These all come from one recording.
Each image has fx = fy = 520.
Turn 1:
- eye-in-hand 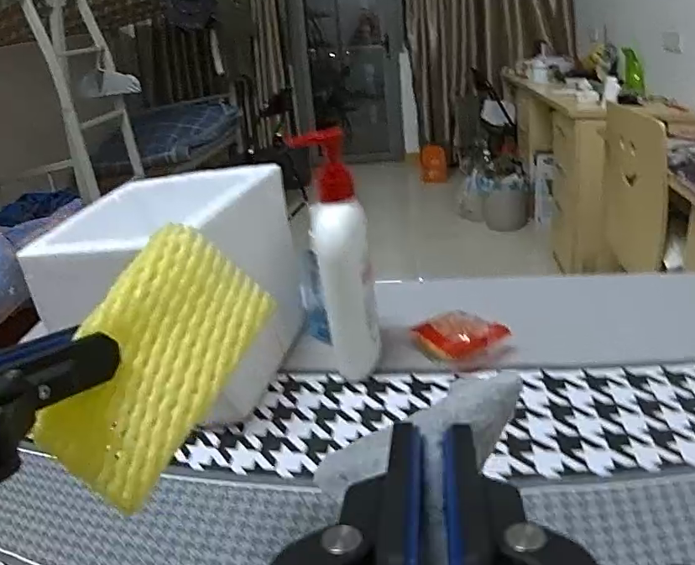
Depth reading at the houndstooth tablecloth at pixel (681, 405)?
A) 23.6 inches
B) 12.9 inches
B)
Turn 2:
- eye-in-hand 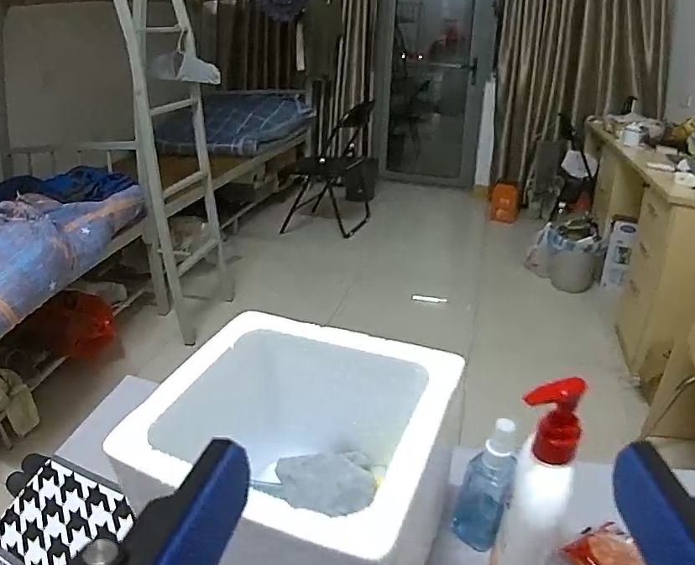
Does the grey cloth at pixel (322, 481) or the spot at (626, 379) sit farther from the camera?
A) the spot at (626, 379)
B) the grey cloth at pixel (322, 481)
A)
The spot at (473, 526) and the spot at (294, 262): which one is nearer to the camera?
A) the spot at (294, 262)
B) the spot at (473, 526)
B)
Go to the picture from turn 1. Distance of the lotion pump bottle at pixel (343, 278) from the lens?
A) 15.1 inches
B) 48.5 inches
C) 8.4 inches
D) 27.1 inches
A)
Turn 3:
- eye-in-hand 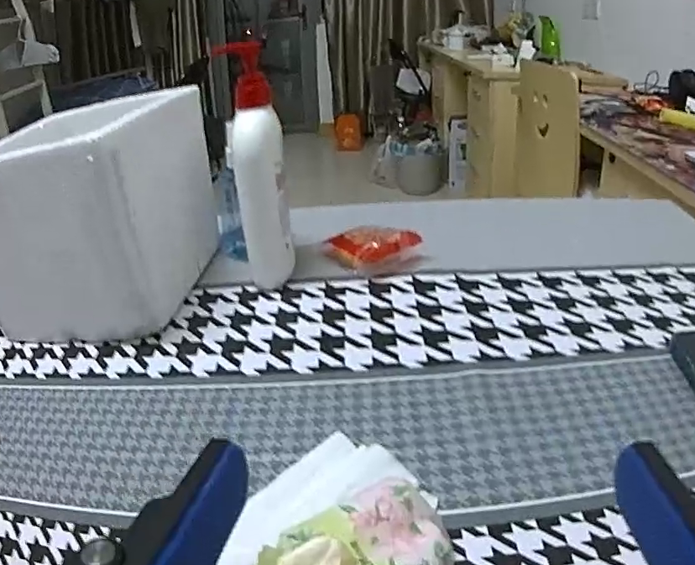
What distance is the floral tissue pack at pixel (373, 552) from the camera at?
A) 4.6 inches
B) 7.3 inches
B)
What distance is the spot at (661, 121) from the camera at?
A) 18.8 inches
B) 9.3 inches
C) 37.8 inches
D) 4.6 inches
C)
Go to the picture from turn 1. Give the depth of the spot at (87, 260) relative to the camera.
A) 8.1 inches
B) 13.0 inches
B)
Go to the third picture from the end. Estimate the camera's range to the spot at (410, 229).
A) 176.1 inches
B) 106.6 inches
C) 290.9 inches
B)
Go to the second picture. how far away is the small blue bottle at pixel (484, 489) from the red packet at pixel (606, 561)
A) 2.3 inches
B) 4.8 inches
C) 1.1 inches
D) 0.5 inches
B)
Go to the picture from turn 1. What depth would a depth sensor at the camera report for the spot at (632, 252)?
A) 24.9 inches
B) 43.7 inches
B)
